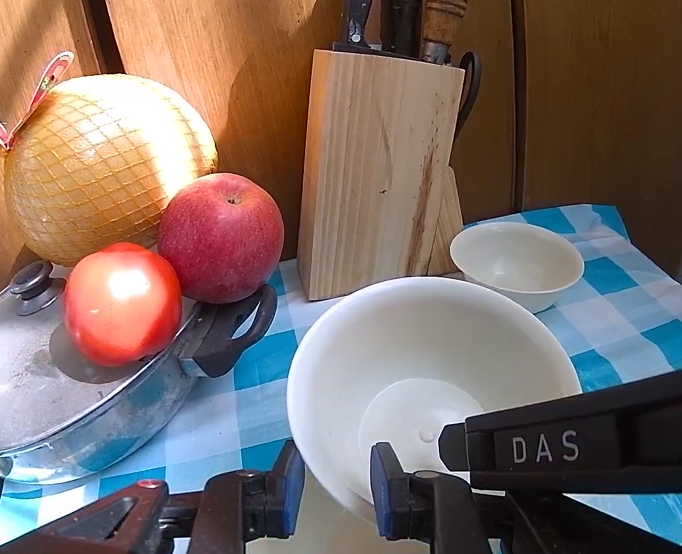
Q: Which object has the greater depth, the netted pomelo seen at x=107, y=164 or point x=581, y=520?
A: The netted pomelo seen at x=107, y=164.
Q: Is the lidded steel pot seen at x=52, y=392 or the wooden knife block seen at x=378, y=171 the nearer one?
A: The lidded steel pot.
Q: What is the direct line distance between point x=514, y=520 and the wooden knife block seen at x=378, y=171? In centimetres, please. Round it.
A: 31 cm.
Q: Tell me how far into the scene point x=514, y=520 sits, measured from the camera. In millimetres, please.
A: 80 mm.
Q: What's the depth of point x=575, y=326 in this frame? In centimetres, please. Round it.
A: 34 cm.
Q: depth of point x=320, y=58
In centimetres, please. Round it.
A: 33 cm.
